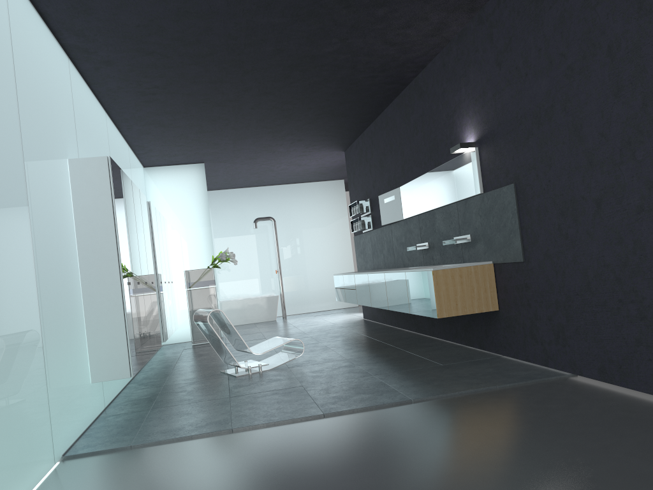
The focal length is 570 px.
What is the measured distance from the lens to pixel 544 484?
2.91m

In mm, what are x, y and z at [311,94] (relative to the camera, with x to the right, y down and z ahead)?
(-220, -2399, 8314)

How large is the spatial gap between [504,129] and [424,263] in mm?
3026

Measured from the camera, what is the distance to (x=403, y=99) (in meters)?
8.66

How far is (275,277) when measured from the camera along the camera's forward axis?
16.2 meters

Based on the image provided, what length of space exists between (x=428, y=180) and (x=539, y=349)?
3.10 metres

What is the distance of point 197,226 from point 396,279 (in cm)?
595

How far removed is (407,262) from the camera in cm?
925

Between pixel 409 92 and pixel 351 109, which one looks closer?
pixel 409 92

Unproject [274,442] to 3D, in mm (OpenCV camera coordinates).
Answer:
(-383, 1365, 4172)

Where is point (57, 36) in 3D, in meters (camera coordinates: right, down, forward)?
(-2.65, -2.18, 5.57)

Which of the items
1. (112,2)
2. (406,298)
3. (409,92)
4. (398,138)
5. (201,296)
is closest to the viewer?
(112,2)

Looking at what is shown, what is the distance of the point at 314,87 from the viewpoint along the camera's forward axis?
8010 mm

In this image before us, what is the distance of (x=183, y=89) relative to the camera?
748 cm

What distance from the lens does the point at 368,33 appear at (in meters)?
6.36

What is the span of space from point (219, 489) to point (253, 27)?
4538 mm

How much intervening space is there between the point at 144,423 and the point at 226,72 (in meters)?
4.30

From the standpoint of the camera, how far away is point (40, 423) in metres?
3.98

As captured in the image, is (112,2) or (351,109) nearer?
(112,2)

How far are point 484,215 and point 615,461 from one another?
371 centimetres

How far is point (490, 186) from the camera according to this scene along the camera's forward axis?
627 centimetres

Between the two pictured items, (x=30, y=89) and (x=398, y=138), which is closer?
(x=30, y=89)

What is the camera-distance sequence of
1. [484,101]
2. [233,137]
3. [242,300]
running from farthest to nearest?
[242,300]
[233,137]
[484,101]
